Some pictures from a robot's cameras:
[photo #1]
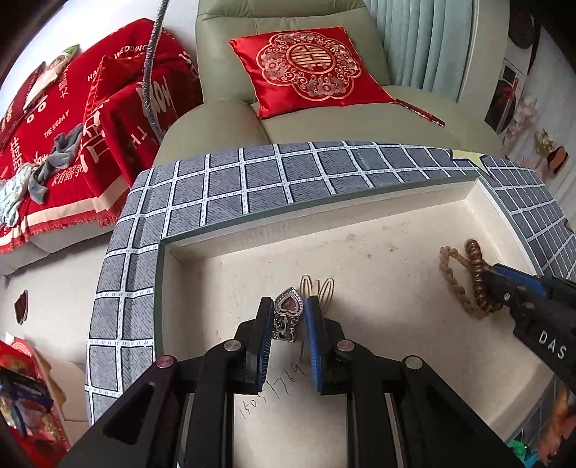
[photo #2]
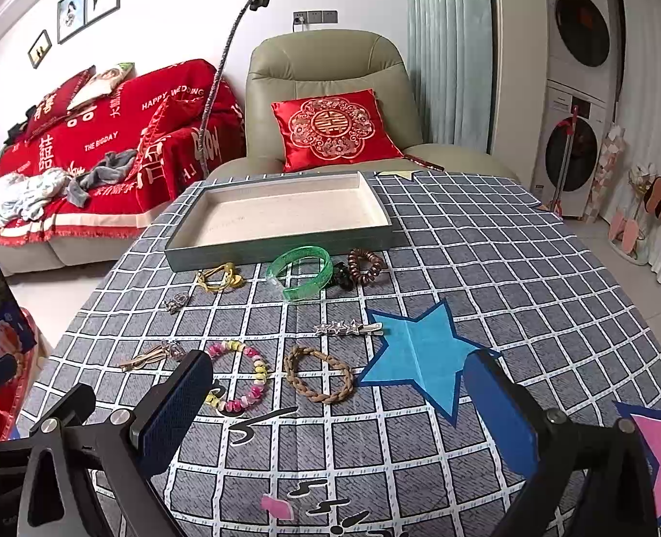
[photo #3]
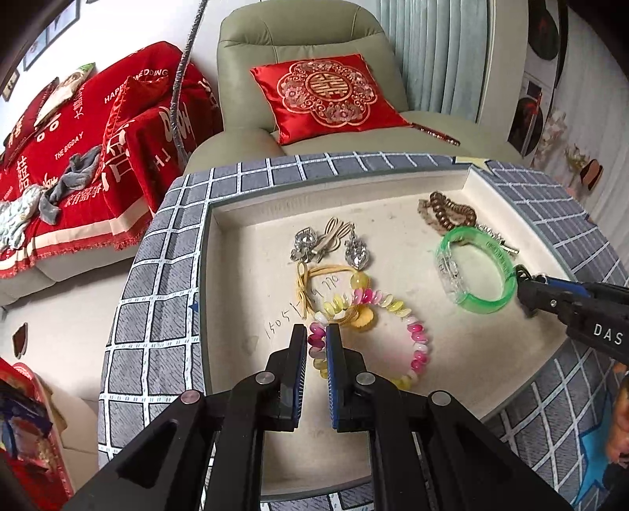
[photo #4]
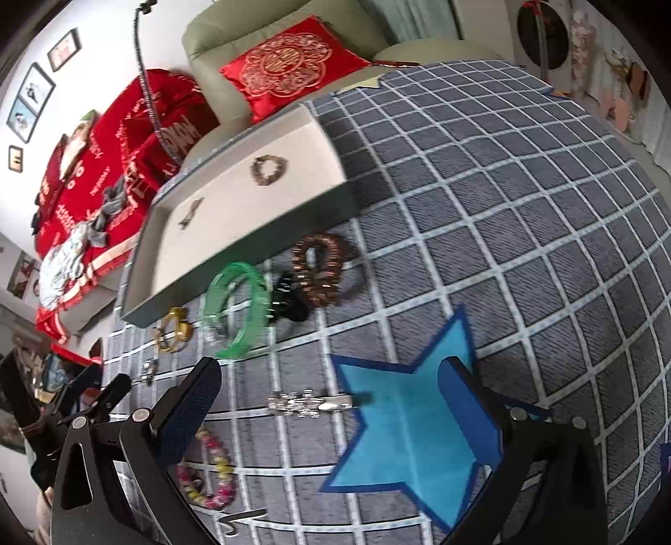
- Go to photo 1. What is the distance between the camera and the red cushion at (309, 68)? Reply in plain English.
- About 18.7in.
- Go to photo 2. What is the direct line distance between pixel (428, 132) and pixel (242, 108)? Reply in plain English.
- Approximately 41.0in.
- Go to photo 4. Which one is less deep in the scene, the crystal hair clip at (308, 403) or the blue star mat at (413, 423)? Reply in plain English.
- The blue star mat, I think.
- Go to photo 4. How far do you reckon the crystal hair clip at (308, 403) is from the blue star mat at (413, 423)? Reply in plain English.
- Around 2.5in.
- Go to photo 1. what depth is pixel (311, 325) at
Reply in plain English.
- Its depth is about 3.6in.
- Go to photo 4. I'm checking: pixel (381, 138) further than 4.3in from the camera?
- yes
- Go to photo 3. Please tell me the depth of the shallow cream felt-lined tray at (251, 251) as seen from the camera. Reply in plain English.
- Maybe 7.7in.
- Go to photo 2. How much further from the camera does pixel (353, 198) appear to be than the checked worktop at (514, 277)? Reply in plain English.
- 7.2in more distance.
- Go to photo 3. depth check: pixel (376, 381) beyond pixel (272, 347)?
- no
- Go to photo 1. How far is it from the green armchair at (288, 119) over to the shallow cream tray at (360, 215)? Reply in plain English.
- It's about 17.6in.
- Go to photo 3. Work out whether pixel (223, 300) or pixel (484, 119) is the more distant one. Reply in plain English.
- Pixel (484, 119), it's more distant.
